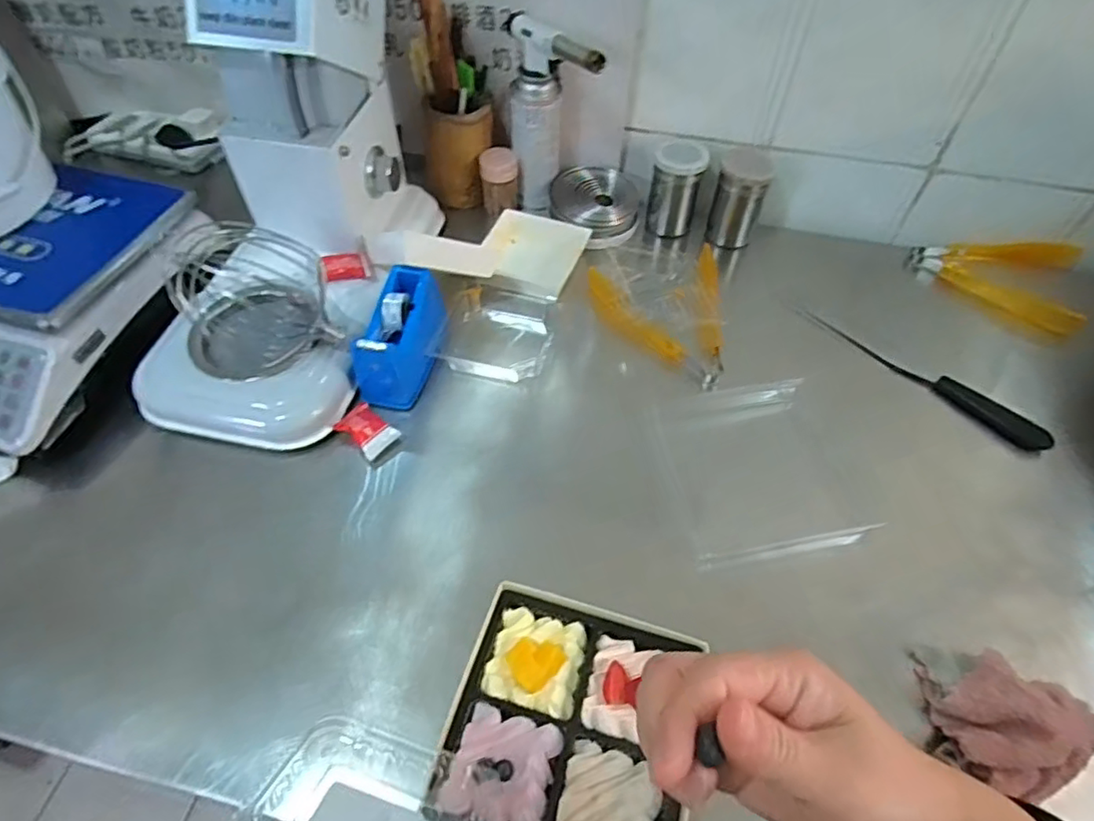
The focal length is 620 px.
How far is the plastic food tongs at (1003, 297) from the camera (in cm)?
79.7
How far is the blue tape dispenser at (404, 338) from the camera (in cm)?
67.4
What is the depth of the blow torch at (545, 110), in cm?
79.0
